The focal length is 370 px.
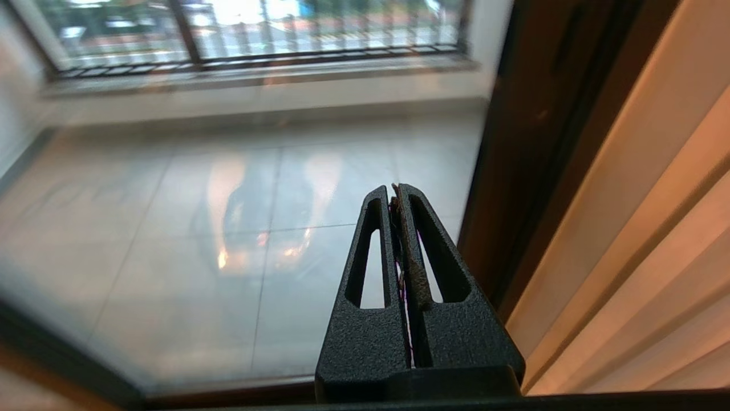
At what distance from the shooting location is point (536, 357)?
2.268ft

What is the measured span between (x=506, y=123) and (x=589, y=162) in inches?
4.63

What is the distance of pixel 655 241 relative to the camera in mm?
409

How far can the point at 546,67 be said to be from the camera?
0.446 m

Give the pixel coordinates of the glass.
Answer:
(228, 199)

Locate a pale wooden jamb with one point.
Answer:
(608, 194)

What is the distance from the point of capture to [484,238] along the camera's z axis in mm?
685

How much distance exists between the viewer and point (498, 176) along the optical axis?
581 mm

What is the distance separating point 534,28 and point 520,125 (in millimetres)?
128

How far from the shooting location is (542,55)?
438 millimetres

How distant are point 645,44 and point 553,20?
9.4 centimetres

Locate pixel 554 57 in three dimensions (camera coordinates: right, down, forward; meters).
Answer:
(0.221, -0.181, 0.434)

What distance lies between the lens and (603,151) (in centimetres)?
44.7

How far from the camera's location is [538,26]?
421 millimetres

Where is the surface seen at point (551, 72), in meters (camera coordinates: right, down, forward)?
(0.224, -0.167, 0.447)
